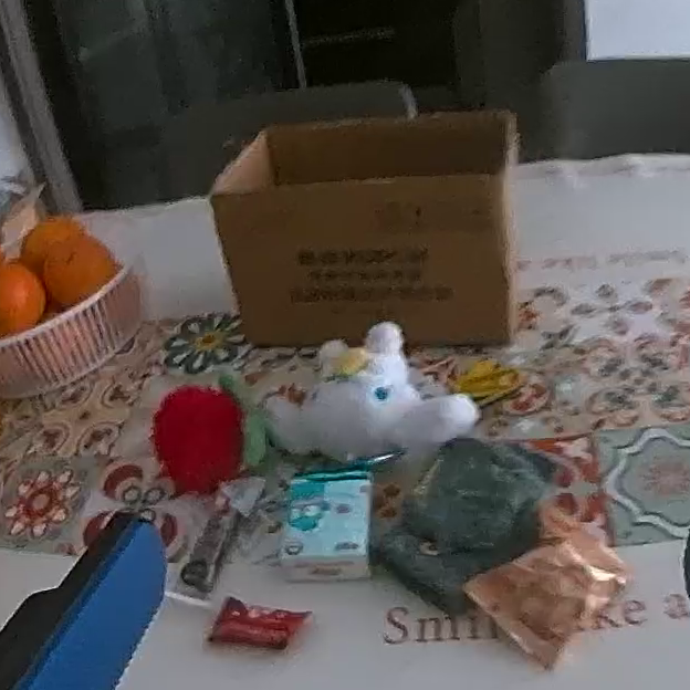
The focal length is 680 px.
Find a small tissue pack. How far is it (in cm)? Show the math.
Position in the image: (327, 524)
Edges: (283, 520), (371, 523)
Span in the image = √((371 − 283)² + (523 − 520)²) = 88 px
Actual span ≈ 5.4 cm
Distance = focal length × actual span / span in the image = 680 × 5.4 / 88 = 41.7 cm
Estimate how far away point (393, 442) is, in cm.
43.5
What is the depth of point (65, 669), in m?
0.075
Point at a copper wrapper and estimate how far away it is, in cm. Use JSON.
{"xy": [552, 588], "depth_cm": 34.0}
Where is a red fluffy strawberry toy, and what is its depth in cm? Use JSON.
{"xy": [200, 439], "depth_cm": 43.3}
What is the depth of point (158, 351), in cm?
61.2
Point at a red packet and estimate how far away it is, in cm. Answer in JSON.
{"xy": [259, 624], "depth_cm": 34.9}
